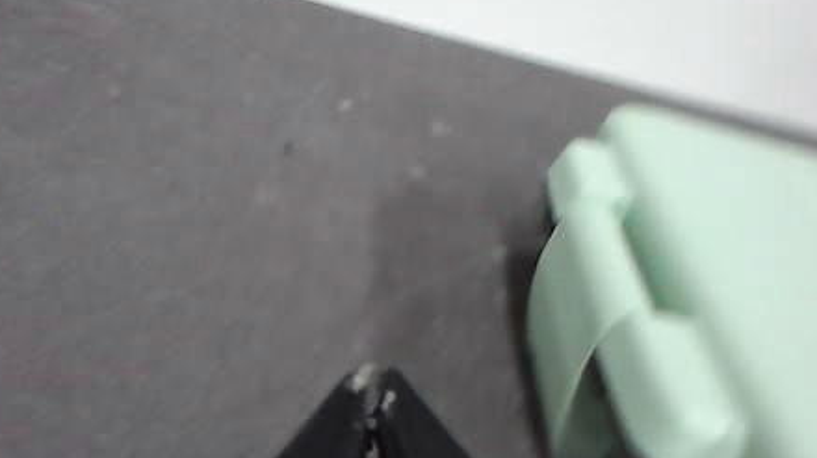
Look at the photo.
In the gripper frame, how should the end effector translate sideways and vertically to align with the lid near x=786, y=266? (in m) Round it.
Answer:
right 0.14 m and down 0.06 m
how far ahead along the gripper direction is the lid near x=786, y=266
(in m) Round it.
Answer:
around 0.17 m
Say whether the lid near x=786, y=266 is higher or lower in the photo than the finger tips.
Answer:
higher
